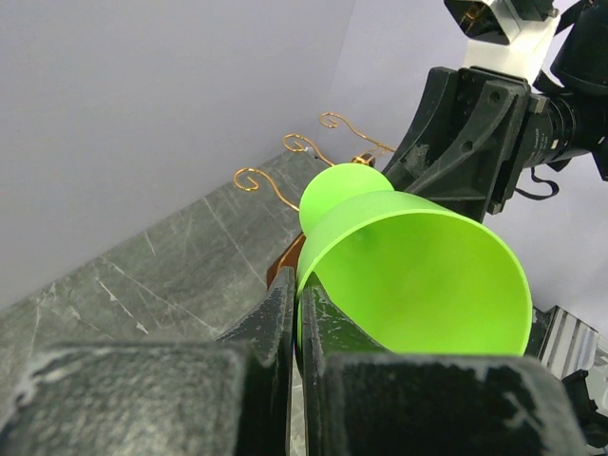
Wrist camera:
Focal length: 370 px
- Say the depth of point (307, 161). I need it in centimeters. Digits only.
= 98.6
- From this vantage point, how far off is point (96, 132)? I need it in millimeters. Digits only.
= 526
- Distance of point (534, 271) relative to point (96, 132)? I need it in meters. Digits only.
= 0.895
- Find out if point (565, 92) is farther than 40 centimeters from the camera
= No
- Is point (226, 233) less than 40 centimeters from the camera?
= No
